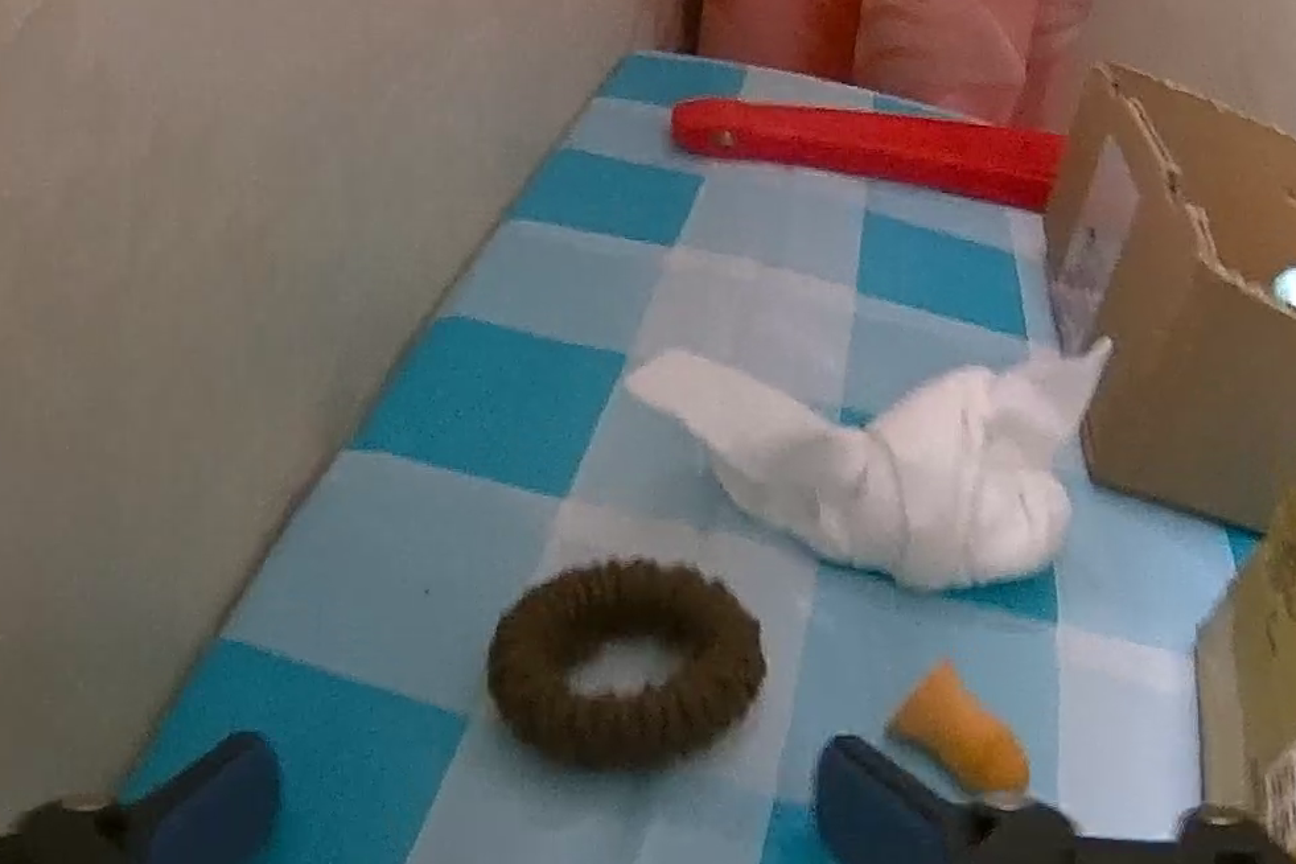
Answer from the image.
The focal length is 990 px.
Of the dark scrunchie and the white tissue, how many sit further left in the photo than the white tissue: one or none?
one
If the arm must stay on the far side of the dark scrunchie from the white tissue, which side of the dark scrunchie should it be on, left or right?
left
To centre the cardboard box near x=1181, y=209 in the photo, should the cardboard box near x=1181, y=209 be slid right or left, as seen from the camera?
left
